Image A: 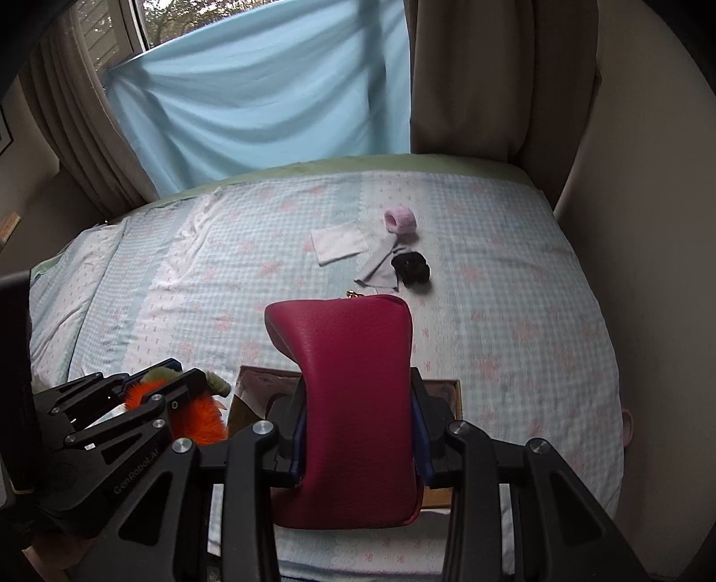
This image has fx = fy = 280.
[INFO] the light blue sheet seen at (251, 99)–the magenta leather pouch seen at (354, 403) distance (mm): 1114
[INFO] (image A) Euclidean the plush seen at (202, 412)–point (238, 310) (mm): 415
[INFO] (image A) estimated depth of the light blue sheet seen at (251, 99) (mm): 750
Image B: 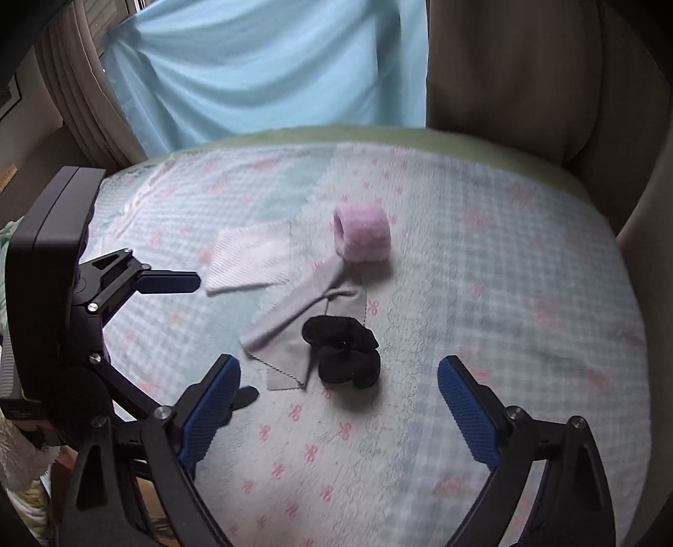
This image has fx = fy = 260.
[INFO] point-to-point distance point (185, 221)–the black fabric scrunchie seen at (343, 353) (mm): 369
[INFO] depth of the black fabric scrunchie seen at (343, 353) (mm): 195
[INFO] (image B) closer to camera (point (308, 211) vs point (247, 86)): point (308, 211)
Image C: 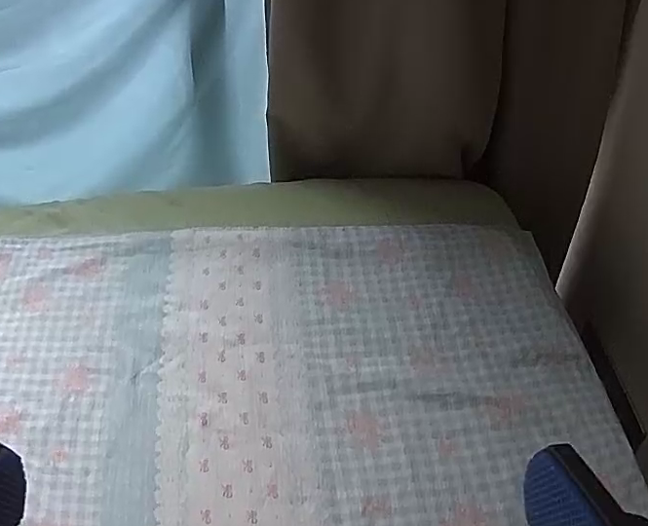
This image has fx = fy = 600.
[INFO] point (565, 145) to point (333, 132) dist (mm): 395
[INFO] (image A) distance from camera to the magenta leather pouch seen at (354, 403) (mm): 96
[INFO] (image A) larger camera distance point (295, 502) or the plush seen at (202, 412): plush seen at (202, 412)
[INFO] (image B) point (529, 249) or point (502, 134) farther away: point (502, 134)
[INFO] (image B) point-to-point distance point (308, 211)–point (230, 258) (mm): 122
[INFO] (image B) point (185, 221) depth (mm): 384
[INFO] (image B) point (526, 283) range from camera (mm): 234
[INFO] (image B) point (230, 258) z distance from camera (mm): 314
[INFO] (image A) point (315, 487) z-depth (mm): 82
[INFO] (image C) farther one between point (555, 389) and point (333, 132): point (333, 132)
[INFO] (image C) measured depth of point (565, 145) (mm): 940
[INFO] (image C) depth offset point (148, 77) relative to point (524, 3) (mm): 246
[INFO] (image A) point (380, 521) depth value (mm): 79
